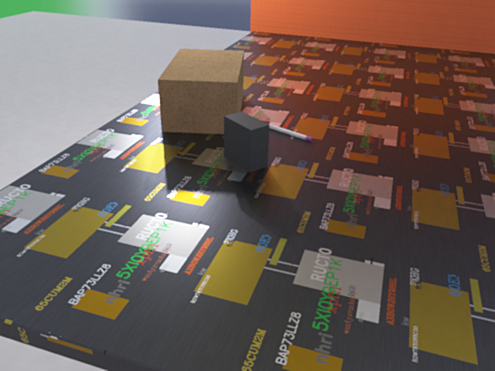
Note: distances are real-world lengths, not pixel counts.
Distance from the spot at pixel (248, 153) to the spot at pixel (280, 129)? 19.3 centimetres
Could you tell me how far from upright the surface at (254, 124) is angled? 89 deg
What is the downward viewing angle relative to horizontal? 30 deg
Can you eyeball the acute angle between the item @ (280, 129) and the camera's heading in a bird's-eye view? 52 deg
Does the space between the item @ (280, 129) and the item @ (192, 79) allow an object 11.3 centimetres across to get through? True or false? false
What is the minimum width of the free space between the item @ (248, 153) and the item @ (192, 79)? 7.8 centimetres
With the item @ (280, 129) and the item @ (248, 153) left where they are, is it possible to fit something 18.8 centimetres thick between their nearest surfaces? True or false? false
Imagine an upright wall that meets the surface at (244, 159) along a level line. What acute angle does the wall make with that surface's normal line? 90 deg
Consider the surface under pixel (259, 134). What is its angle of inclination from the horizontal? 90 deg
